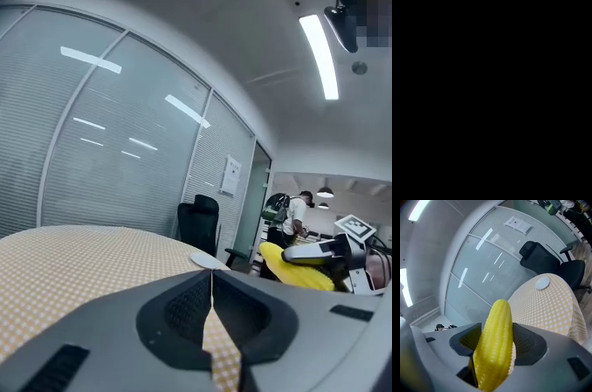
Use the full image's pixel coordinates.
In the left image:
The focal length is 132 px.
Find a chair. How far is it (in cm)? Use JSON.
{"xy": [201, 219], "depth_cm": 127.8}
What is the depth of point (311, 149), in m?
2.17
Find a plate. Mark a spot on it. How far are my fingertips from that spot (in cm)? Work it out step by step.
Where the fingertips would meet: at (216, 266), depth ≈ 11.0 cm
Plate: at (207, 261), depth ≈ 62.4 cm
Forward = object depth - fingertip depth = 62.4 - 11.0 = 51.4 cm
Right of the fingertips ≈ -0.7 cm
Down from the fingertips ≈ 22.3 cm
Straight-line distance = sqrt(forward^2 + right^2 + down^2) = sqrt(51.4^2 + (-0.7)^2 + 22.3^2) = 56.0 cm
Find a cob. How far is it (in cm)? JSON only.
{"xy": [297, 267], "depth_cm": 17.0}
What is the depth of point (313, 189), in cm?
283.9
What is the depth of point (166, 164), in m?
1.10
